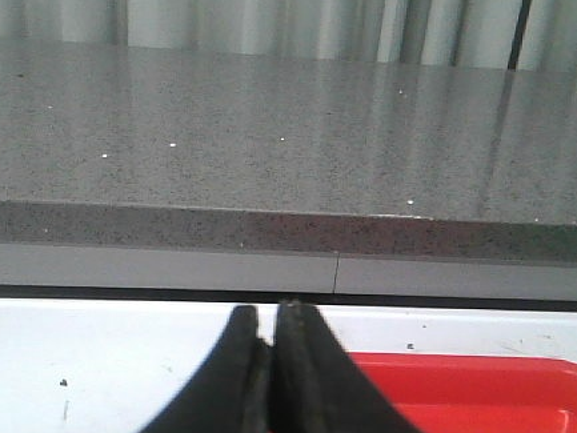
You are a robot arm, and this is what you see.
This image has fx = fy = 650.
Of the spot at [416, 257] and the spot at [312, 373], the one with the larger depth is the spot at [416, 257].
The camera sees the spot at [372, 321] at a depth of 59.5 cm.
In this photo, of the spot at [27, 165] and the spot at [420, 21], the more distant one is the spot at [420, 21].
